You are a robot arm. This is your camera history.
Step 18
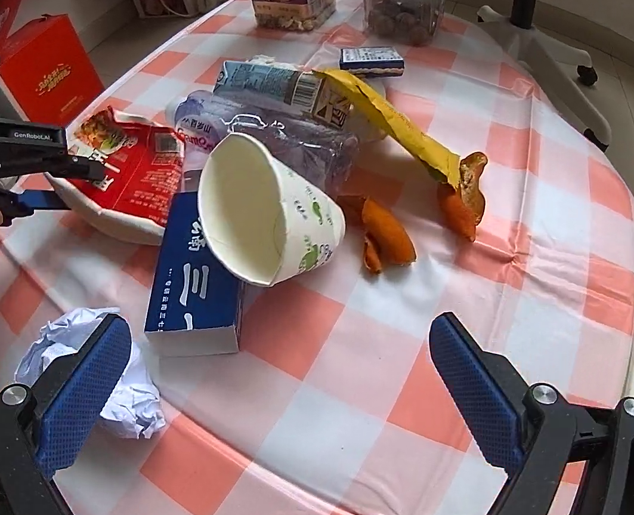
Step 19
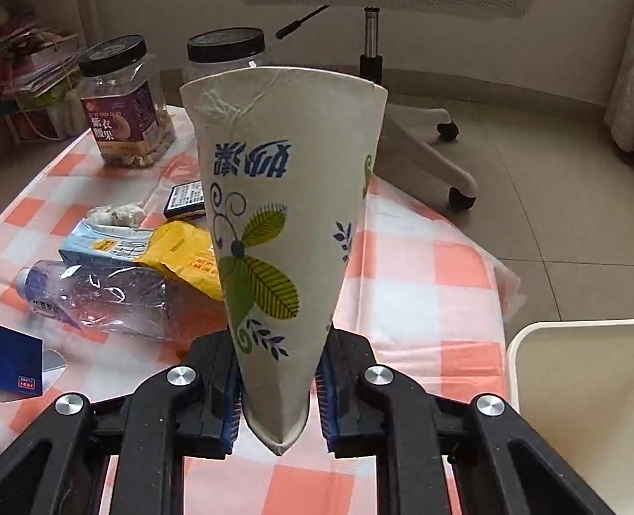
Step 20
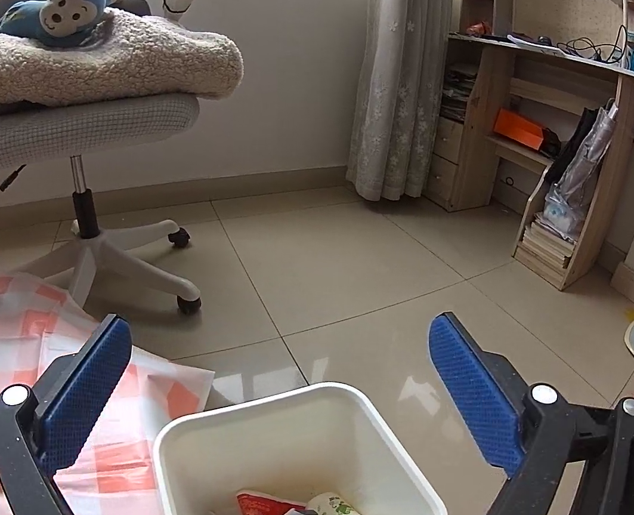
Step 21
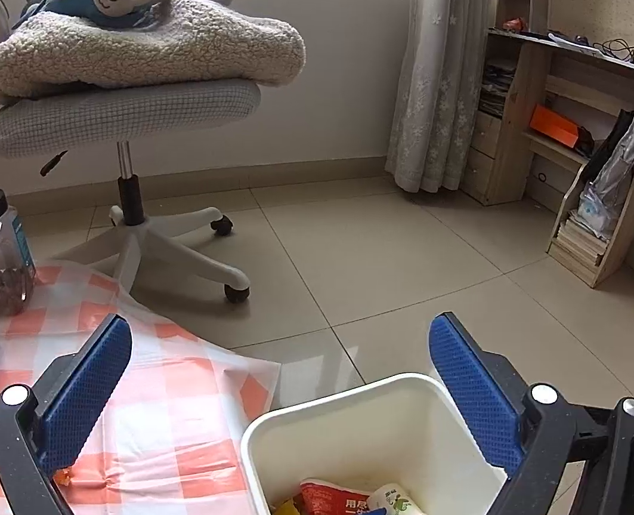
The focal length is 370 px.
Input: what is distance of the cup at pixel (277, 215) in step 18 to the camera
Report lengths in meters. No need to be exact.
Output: About 0.18 m.
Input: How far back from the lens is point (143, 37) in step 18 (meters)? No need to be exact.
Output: About 1.04 m.
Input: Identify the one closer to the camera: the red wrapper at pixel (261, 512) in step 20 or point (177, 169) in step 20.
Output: The red wrapper at pixel (261, 512) in step 20.
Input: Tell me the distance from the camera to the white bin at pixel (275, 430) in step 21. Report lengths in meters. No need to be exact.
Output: About 0.34 m.
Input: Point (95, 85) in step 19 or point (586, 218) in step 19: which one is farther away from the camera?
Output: Point (586, 218) in step 19.
